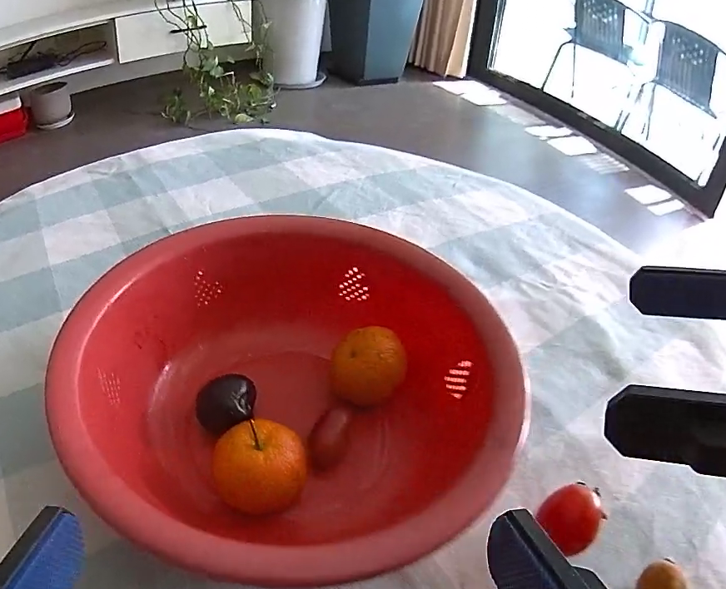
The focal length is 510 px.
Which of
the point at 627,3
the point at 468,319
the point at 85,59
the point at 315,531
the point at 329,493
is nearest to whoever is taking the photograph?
the point at 315,531

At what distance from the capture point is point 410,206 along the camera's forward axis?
41.6 centimetres

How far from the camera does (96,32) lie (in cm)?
162.8

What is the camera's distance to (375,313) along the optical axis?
277 millimetres

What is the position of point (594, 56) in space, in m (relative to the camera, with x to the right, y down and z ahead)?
(1.183, -1.215, 2.201)

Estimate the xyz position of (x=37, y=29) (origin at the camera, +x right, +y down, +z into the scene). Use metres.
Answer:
(-1.066, -0.988, 1.364)

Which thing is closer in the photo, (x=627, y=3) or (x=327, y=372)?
(x=327, y=372)

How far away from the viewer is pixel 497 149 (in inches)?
71.98

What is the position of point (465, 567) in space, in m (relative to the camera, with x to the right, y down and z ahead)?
(0.048, 0.114, 0.195)

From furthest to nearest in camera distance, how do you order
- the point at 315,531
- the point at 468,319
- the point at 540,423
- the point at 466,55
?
the point at 466,55
the point at 540,423
the point at 468,319
the point at 315,531

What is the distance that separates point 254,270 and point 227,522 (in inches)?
5.33

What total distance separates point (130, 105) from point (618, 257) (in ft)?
6.33

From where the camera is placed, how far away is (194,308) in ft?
0.85

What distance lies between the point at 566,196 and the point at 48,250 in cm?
161.3

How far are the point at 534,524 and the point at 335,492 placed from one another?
13.1cm

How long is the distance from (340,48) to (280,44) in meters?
0.37

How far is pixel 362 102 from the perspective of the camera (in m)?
2.00

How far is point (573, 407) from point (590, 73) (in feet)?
8.35

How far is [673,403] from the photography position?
0.349ft

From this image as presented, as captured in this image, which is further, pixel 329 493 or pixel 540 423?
pixel 540 423

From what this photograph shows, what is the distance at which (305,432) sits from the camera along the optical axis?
0.23 m

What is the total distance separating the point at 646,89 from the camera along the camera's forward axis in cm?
204.4

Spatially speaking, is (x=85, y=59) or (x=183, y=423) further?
(x=85, y=59)
